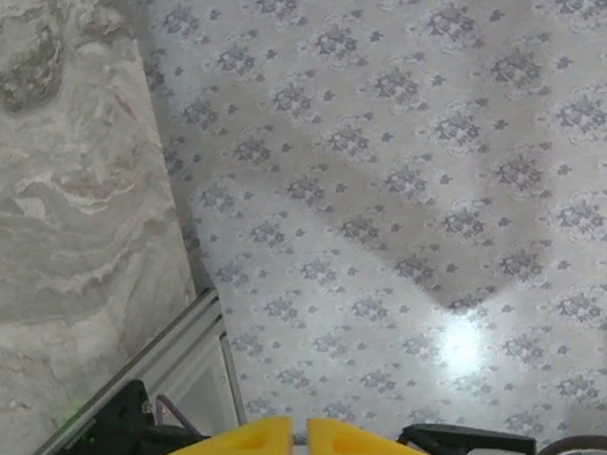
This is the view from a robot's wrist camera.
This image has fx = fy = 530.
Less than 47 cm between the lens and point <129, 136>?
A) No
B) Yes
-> A
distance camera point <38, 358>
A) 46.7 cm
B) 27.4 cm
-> A
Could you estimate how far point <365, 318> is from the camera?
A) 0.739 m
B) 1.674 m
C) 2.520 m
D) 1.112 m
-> A
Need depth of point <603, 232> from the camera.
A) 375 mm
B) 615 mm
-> B
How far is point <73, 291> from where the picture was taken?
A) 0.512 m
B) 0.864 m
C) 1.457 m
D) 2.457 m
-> A
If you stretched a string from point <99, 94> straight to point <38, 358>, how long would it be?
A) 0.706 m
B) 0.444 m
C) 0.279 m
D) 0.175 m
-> C
